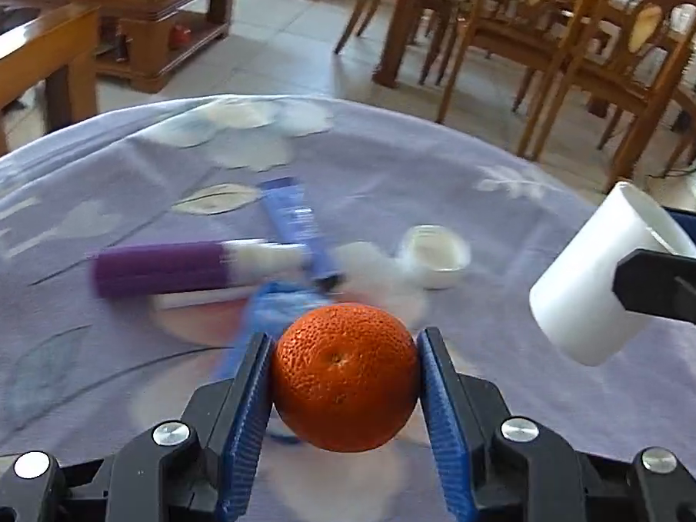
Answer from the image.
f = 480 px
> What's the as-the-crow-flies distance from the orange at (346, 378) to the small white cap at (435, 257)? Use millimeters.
169
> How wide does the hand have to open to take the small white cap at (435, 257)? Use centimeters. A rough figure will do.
4
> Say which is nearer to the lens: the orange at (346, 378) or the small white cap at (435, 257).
orange
